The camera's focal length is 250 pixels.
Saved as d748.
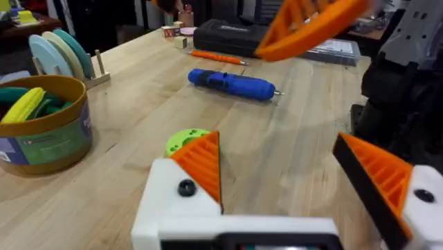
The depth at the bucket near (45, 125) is 12.4 inches.
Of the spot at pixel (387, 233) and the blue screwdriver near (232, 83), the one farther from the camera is the blue screwdriver near (232, 83).
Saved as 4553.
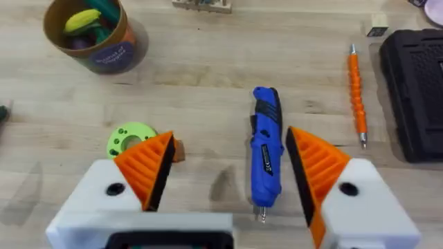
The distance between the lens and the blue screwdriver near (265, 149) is 15.9 inches.
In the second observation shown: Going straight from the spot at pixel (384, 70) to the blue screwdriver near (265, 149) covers 11.4 inches.
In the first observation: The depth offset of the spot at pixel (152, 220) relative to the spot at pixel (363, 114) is -13.1 inches.
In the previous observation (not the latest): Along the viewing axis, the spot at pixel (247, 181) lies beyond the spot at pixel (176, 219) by 10.6 inches.
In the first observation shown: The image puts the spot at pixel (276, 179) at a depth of 15.1 inches.
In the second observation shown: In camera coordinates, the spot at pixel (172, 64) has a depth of 20.0 inches.
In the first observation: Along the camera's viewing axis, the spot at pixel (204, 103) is 21.6 inches out.
